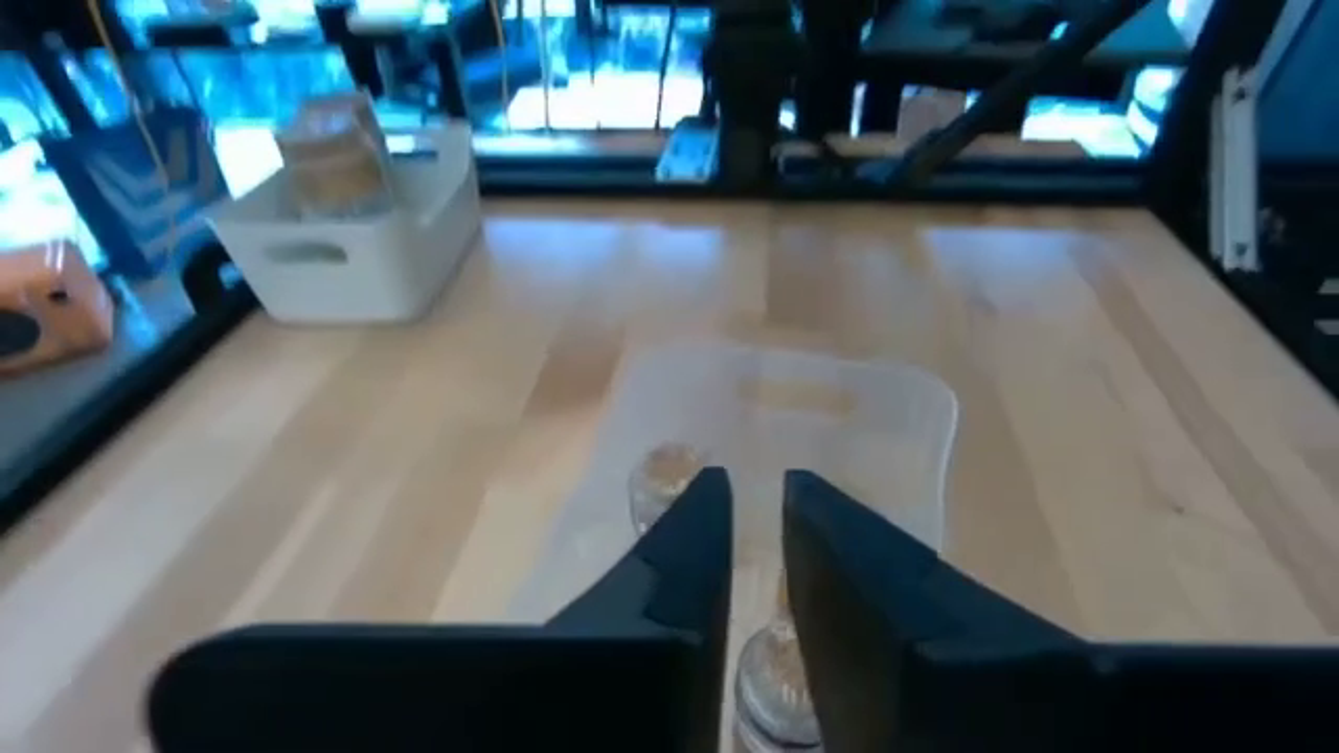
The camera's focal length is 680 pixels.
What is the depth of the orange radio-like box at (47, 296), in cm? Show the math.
Real size ≈ 35.9 cm
Opposite edges: (37, 246), (60, 359)
Apparent size = √((60 - 37)² + (359 - 246)²) = 115 px
Distance from the camera = focal length × real size / apparent size = 680 × 35.9 / 115 = 212.3 cm
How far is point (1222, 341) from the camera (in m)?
0.430
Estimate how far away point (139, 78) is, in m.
2.390
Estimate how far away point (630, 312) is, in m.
0.488
